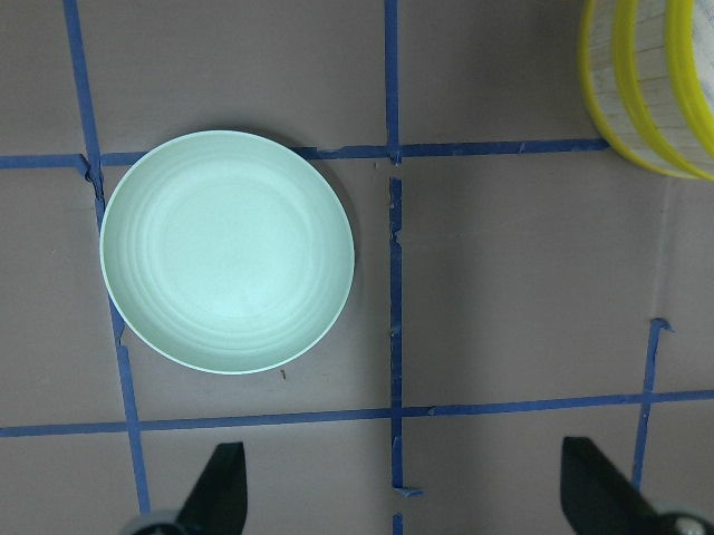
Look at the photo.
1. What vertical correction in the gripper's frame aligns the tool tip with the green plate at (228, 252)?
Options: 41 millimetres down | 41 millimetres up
41 millimetres up
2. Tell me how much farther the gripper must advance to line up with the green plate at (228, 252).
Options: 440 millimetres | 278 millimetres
278 millimetres
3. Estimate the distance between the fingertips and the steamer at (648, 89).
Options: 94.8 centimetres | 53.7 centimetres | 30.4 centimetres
30.4 centimetres
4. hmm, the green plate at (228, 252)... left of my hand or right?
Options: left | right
left
